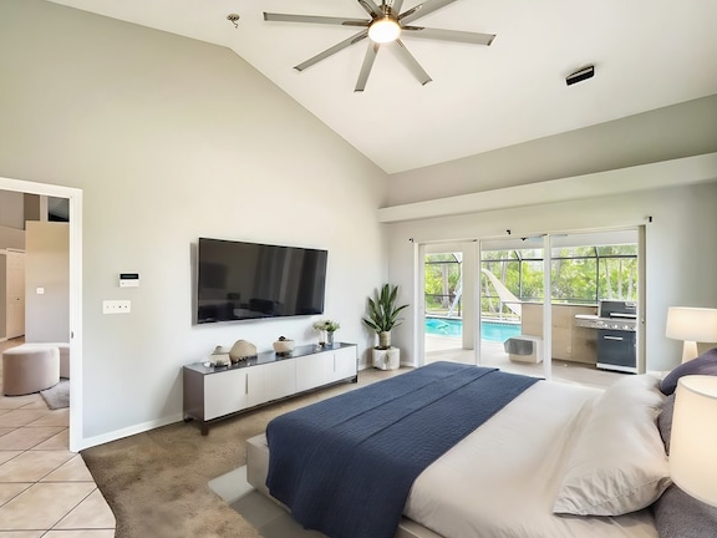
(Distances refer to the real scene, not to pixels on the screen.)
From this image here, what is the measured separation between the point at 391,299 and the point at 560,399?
11.5 feet

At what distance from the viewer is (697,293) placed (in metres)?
3.88

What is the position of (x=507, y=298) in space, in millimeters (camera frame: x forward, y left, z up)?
(5371, -2159, -433)

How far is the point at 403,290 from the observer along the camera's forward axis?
6199 millimetres

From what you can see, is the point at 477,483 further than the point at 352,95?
No

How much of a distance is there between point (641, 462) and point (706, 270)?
3.52 meters

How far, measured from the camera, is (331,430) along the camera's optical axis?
6.74ft

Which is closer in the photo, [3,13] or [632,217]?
[3,13]

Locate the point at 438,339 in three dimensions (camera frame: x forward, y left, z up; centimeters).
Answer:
(636, -139, -124)

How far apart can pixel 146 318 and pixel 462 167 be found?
466 cm

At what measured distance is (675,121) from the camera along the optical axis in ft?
13.3

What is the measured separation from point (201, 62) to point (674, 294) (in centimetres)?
565

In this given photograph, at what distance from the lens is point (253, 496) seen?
2.40m

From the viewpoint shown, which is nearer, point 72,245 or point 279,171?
point 72,245

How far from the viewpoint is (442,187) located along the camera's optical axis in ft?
18.9

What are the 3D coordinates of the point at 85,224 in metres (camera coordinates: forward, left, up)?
(3.10, 2.41, 0.39)

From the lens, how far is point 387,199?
643 cm

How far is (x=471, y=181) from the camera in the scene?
546cm

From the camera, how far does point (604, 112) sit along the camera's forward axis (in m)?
4.30

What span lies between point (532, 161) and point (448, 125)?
1206mm

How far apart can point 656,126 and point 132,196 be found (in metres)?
5.55

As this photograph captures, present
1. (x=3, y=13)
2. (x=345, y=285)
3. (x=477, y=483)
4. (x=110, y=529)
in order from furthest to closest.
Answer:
(x=345, y=285)
(x=3, y=13)
(x=110, y=529)
(x=477, y=483)

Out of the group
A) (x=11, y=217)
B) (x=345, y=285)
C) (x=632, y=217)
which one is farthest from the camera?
(x=11, y=217)
